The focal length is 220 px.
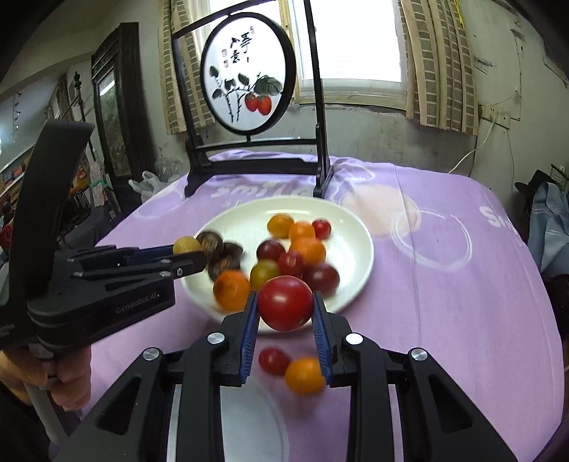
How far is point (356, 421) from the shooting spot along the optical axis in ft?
0.130

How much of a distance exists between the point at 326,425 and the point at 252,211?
13.09 inches

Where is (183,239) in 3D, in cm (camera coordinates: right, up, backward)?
(-8.9, 0.2, -17.6)

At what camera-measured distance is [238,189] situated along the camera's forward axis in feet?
1.600

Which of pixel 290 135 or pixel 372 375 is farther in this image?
pixel 290 135

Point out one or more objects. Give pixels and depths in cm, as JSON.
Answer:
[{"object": "round orange tomato", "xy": [304, 376], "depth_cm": 15.6}, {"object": "smaller red tomato", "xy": [272, 361], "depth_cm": 17.6}, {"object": "shiny round red tomato", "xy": [285, 303], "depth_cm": 10.5}, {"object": "dark-framed round painted screen", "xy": [248, 85], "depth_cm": 36.4}]

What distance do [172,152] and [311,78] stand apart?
1070mm

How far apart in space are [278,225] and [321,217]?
7.6 centimetres

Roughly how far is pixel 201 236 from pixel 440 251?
0.337 m

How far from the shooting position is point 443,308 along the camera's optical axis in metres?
0.200

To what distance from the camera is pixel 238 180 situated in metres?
0.534

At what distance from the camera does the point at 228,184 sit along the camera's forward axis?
0.522 m

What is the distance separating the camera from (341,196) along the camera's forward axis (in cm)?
41.7

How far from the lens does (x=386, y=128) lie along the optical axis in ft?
2.757

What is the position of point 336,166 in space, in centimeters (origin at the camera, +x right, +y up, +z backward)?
(13.1, 19.2, -52.5)

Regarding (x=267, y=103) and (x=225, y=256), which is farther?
(x=267, y=103)

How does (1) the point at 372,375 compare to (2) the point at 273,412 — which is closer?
(1) the point at 372,375

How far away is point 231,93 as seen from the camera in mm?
403
